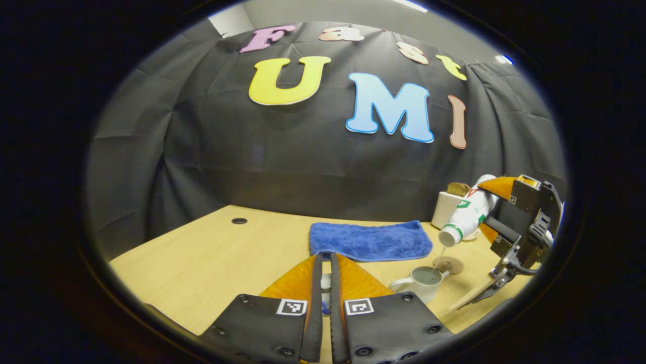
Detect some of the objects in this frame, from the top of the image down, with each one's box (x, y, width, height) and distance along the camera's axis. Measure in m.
- yellow letter: [249, 56, 82, 49], 0.534 m
- blue letter: [346, 73, 88, 70], 0.569 m
- blue towel: [309, 220, 124, 41], 0.420 m
- white mug: [389, 266, 60, 38], 0.198 m

